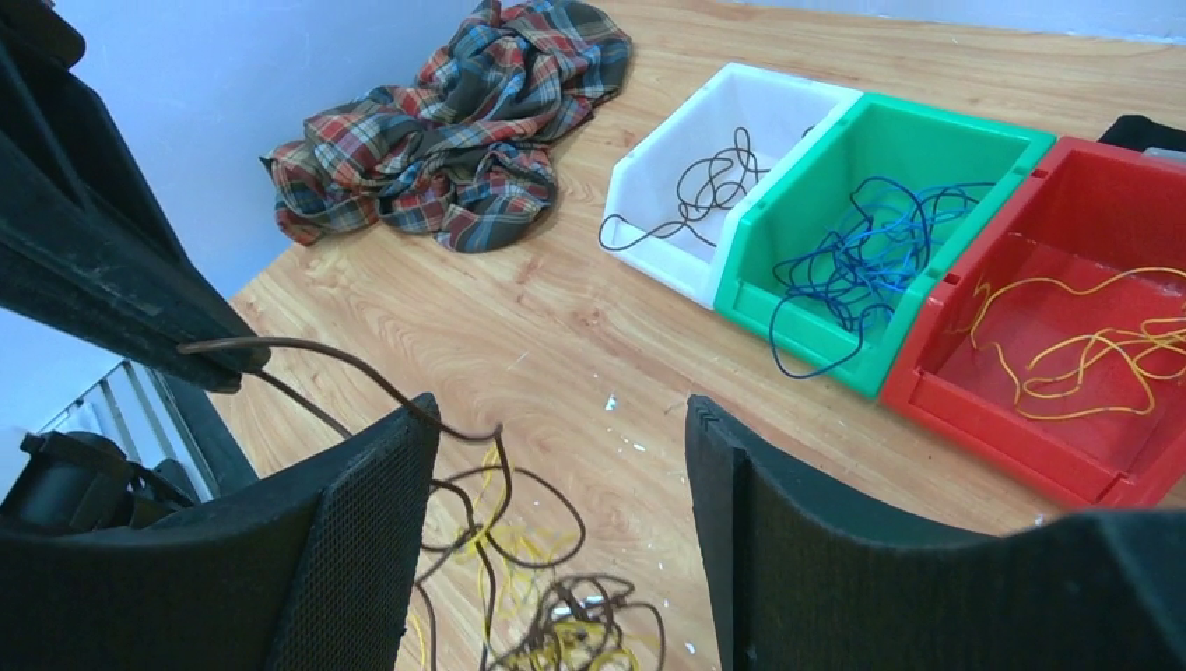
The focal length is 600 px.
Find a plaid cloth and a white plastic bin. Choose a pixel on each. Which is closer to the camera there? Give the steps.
Plaid cloth: at (421, 160), depth ~ 59.5 cm
White plastic bin: at (783, 105), depth ~ 46.6 cm
Compare the depths: 46.6 < 59.5
Closer: white plastic bin
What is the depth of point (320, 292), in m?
0.631
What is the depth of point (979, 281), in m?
0.331
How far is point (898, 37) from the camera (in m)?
0.563
